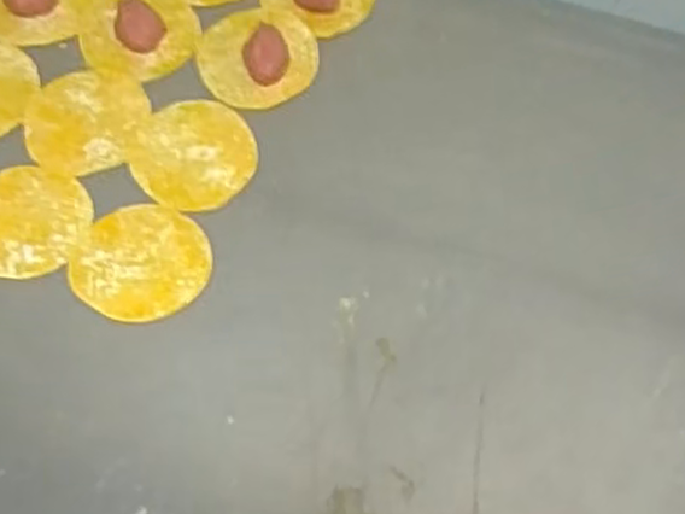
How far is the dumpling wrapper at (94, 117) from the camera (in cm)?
61.6
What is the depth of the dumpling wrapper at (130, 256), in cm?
57.3
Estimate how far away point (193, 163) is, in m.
0.60
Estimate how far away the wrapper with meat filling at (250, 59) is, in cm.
63.0
